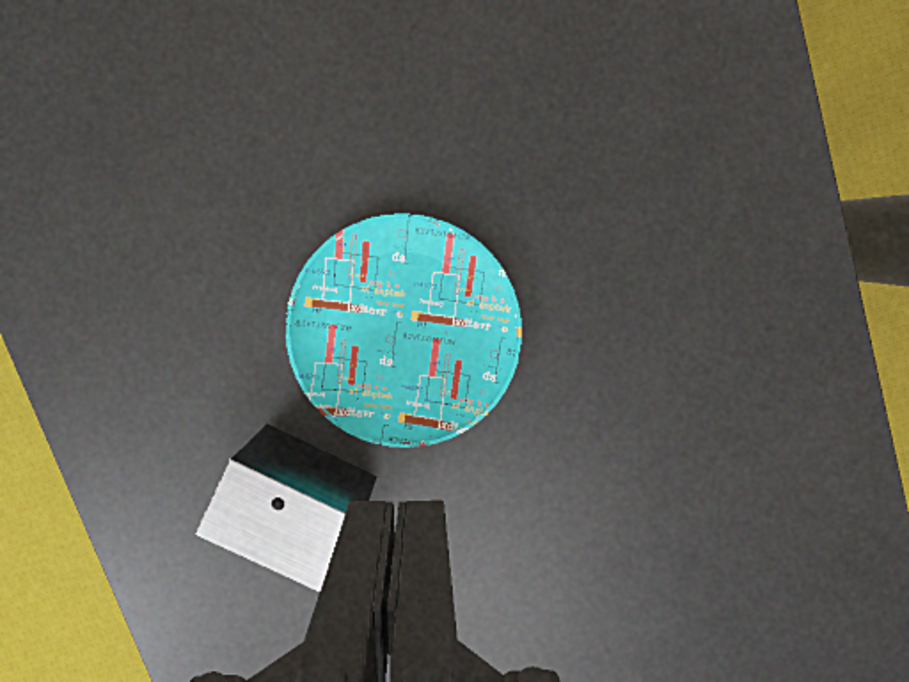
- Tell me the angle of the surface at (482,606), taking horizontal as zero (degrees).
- 0 degrees
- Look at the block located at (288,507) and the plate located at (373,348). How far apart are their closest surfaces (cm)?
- 2.3 cm
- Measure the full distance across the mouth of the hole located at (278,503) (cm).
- 0.8 cm
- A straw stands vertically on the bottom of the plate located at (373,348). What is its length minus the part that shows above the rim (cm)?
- 1.0 cm
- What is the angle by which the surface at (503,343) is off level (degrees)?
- 24 degrees
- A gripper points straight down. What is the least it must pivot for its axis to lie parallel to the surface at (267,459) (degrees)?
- 0 degrees
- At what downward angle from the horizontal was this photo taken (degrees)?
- 81 degrees
